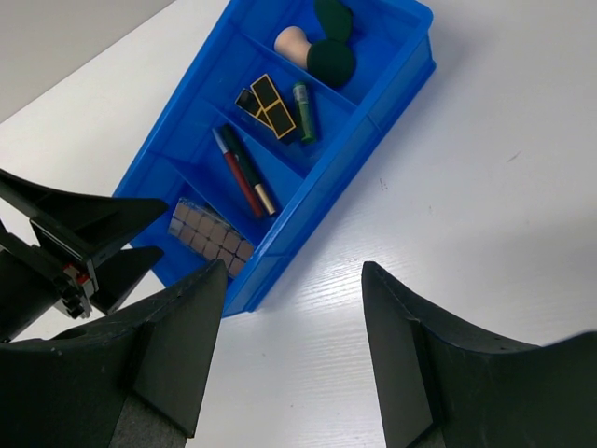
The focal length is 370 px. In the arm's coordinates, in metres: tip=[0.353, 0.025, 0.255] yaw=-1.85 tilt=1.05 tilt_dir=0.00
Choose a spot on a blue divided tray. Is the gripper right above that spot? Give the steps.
Blue divided tray: at (179, 162)
Where the gripper would land: (404, 266)
Error right in the image ≈ -0.250 m
Error up in the image ≈ 0.120 m
Image right, in the arm's axes = (cos(yaw), sin(yaw)) = (cos(-1.85), sin(-1.85)) = (-0.276, -0.961)
Image up, in the arm's axes = (-sin(yaw), cos(yaw)) = (0.961, -0.276)
Move = error right * image right + error up * image up = -0.250 * (-0.276, -0.961) + 0.120 * (0.961, -0.276) = (0.184, 0.207) m
Goal = tip + move = (0.353, 0.025) + (0.184, 0.207) = (0.537, 0.232) m
Distance to move = sqrt(0.184^2 + 0.207^2) = 0.277 m
Lined up (within 0.02 m)? 0.277 >= 0.02, so no
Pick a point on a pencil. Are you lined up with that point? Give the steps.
Pencil: at (252, 198)
Where the gripper would land: (404, 266)
Error right in the image ≈ -0.164 m
Error up in the image ≈ 0.076 m
Image right, in the arm's axes = (cos(yaw), sin(yaw)) = (cos(-1.85), sin(-1.85)) = (-0.276, -0.961)
Image up, in the arm's axes = (-sin(yaw), cos(yaw)) = (0.961, -0.276)
Move = error right * image right + error up * image up = -0.164 * (-0.276, -0.961) + 0.076 * (0.961, -0.276) = (0.118, 0.137) m
Goal = tip + move = (0.353, 0.025) + (0.118, 0.137) = (0.471, 0.162) m
Distance to move = sqrt(0.118^2 + 0.137^2) = 0.181 m
Lined up (within 0.02 m)? 0.181 >= 0.02, so no
